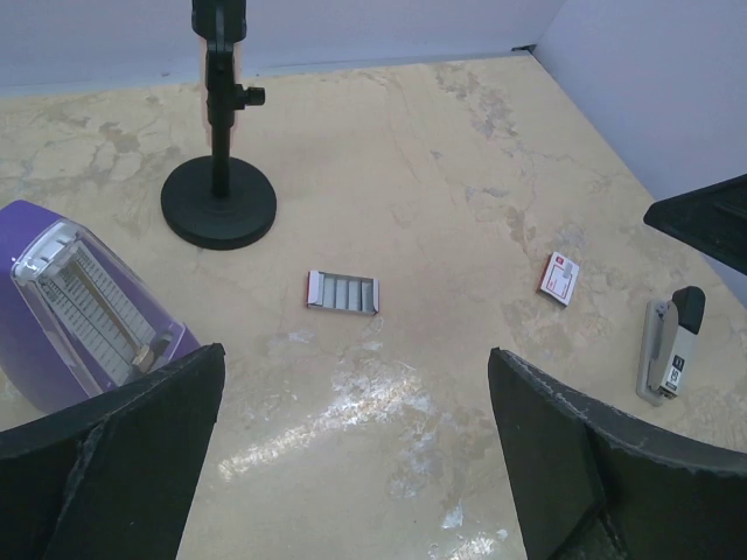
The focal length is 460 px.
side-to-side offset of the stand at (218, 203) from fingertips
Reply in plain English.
Looks like 15.4 centimeters to the left.
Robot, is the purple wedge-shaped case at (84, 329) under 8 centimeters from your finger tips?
no
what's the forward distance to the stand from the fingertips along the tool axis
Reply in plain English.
About 28.6 centimeters, forward only.
